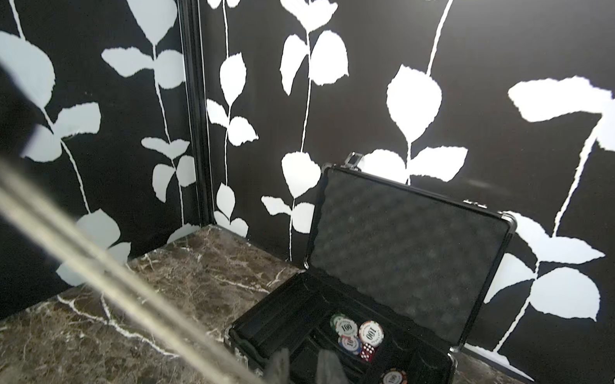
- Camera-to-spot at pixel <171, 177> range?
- I'd say 65.4 cm.
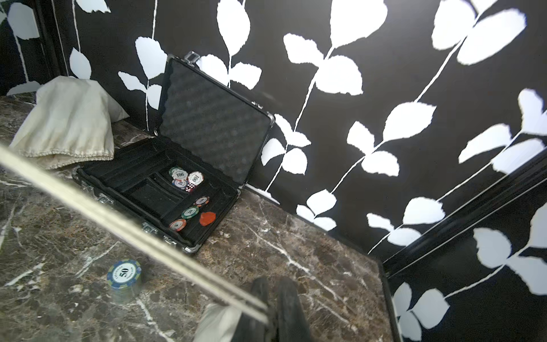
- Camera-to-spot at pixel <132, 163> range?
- I'd say 47.2 cm.
